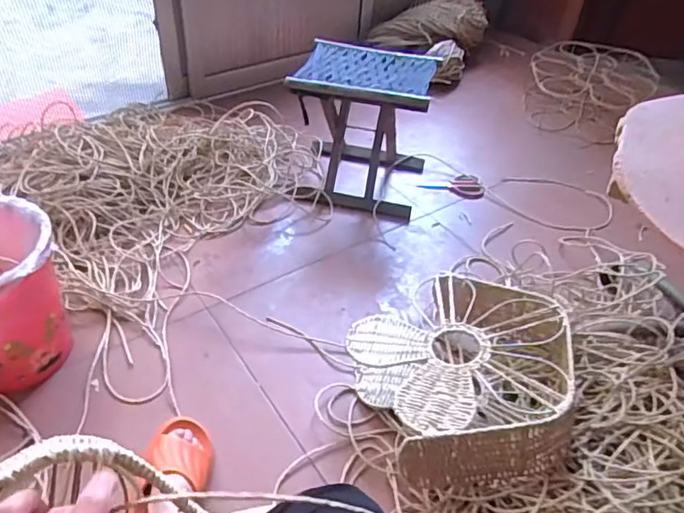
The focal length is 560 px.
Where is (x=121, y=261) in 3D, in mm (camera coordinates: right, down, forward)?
(-463, 10, 1144)

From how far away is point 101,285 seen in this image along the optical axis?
1.082m

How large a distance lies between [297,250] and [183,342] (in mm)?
344

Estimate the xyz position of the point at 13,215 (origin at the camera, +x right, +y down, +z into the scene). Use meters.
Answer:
(-0.545, -0.068, 0.891)

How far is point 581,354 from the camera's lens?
3.151 feet

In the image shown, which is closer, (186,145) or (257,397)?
(257,397)

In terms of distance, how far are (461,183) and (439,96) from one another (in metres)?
0.457

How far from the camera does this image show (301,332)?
1.065m

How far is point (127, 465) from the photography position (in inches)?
15.53

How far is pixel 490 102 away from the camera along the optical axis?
1712mm

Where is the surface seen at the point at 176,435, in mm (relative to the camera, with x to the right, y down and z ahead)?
(-255, 274, 841)

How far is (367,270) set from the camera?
3.993ft

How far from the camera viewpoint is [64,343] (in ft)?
3.228

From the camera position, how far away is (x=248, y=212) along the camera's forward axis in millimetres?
1300

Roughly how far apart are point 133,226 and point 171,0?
2.130 ft

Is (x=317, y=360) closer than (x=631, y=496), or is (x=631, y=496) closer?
(x=631, y=496)

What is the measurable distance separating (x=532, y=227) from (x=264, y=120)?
27.15 inches

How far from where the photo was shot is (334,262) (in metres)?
1.235

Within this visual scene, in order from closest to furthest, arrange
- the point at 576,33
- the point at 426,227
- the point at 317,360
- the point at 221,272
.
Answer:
the point at 317,360
the point at 221,272
the point at 426,227
the point at 576,33

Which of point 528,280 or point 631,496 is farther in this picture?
point 528,280

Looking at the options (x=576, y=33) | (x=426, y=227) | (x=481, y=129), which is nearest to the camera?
(x=426, y=227)

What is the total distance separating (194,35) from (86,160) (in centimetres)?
54.8

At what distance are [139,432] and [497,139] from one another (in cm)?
121.5
